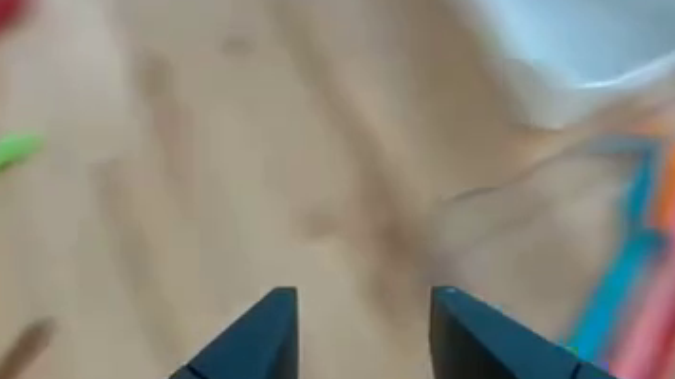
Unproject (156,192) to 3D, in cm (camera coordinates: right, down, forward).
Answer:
(-12.1, 0.2, 41.1)

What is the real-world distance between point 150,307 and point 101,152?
0.115 m

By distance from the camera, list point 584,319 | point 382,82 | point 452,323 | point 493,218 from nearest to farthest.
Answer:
point 452,323 → point 584,319 → point 493,218 → point 382,82

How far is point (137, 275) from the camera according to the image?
15.49 inches

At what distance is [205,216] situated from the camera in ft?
1.324

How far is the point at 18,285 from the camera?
0.396 meters

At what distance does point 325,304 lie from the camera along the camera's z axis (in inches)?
15.01

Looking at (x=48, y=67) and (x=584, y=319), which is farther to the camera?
(x=48, y=67)

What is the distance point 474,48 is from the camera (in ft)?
1.406

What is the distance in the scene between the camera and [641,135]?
0.401 m

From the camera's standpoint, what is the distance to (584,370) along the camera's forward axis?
0.075m

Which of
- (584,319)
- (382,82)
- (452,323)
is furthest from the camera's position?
(382,82)

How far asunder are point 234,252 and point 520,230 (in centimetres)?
18.1

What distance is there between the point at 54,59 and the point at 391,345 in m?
0.314

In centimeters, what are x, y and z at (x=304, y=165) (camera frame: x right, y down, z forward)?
(-2.2, -1.5, 41.1)

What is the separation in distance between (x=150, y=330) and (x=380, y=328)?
143 millimetres

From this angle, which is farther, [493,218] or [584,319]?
[493,218]

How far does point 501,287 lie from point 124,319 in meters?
0.236

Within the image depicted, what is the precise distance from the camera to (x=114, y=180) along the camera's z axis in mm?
415

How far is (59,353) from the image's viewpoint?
1.248 feet

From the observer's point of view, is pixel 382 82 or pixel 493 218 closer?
pixel 493 218

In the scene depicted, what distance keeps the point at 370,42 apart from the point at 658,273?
23.5 centimetres

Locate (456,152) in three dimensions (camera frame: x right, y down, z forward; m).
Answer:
(0.076, -0.024, 0.407)
